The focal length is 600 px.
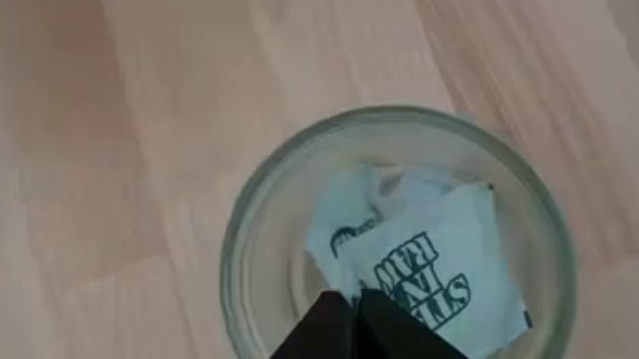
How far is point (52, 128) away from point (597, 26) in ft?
0.560

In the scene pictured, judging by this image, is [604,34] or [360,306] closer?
[360,306]

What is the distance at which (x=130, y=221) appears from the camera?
189 millimetres

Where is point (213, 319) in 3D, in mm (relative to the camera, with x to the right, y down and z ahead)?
(-32, 43, 179)

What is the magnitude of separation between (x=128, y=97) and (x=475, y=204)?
0.123m

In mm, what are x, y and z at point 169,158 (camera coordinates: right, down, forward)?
(-48, -7, 189)

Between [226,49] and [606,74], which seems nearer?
[606,74]

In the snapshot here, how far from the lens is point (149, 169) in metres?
0.190

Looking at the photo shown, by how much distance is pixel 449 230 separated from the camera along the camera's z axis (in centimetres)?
12.1

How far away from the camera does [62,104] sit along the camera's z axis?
0.200 metres

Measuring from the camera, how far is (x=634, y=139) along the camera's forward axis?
0.165 metres

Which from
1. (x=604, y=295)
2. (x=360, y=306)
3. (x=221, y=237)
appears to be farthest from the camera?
(x=221, y=237)

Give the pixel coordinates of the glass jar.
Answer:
[395,272]

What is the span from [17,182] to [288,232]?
117 mm

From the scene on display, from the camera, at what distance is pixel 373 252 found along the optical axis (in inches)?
4.65

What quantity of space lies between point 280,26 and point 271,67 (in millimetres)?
13

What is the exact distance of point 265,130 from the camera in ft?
0.606

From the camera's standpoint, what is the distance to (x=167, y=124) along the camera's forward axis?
191mm
